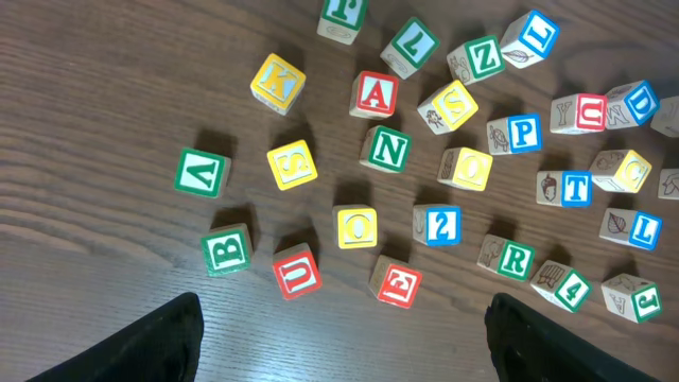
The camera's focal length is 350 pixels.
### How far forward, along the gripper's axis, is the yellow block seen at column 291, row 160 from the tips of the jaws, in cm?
Around 16.5cm

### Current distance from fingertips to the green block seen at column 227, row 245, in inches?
Around 6.8in

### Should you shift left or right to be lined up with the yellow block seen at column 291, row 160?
Left

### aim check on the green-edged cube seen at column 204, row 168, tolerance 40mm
No

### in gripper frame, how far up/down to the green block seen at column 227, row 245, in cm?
7.1cm down

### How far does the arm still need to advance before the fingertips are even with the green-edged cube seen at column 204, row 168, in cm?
Around 15.3cm

